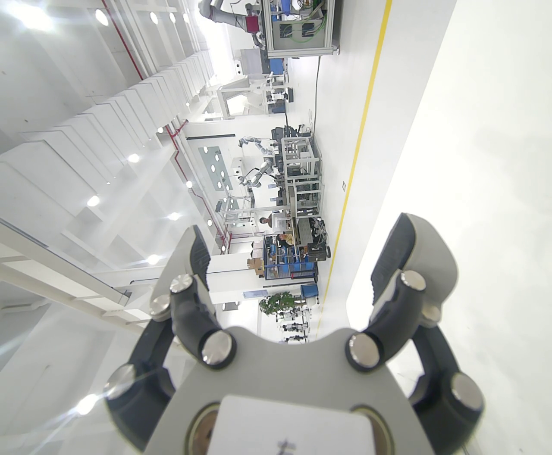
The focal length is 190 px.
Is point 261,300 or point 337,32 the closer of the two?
point 337,32

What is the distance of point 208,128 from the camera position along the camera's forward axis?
21.005 ft

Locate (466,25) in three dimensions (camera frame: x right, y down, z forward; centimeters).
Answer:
(19.6, -21.2, 21.5)

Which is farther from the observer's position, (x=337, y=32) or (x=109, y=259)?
(x=109, y=259)

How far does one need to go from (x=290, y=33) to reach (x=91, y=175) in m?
3.94

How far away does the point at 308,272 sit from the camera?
576.9 centimetres

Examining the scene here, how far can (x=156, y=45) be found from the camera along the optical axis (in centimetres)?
523.3

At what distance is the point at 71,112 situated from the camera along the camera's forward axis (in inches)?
145.94

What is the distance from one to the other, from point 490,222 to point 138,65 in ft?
24.15

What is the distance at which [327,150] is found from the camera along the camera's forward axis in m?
3.54

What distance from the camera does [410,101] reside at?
1354 mm

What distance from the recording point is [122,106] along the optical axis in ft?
12.49

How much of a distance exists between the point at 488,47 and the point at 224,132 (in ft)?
23.68

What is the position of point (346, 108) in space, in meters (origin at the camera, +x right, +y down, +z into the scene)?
(0.705, -1.359, 2.481)

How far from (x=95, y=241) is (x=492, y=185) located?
5636 mm

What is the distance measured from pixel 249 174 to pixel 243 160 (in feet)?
8.59

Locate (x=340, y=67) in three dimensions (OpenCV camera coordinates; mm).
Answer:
(638, -1940, 2558)

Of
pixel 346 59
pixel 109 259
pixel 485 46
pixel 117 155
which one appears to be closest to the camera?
pixel 485 46

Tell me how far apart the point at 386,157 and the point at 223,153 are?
6148 millimetres

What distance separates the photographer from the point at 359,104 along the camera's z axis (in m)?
2.12

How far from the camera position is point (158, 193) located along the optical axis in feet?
18.00

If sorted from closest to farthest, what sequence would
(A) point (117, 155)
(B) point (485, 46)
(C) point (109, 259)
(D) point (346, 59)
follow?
(B) point (485, 46) < (D) point (346, 59) < (A) point (117, 155) < (C) point (109, 259)
